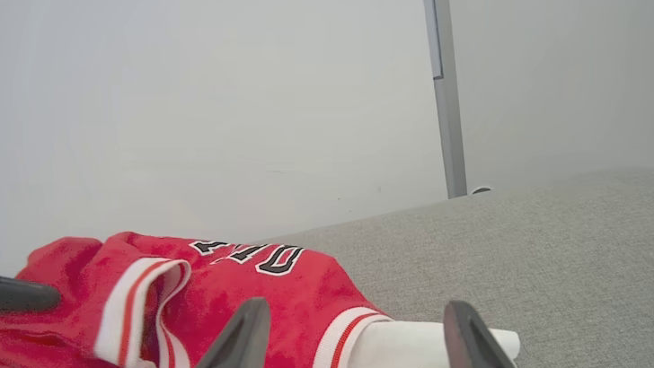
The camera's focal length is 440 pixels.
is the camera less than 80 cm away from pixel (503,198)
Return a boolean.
True
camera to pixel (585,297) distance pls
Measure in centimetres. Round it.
Around 26 cm
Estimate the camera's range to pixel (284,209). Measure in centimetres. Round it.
Around 66 cm
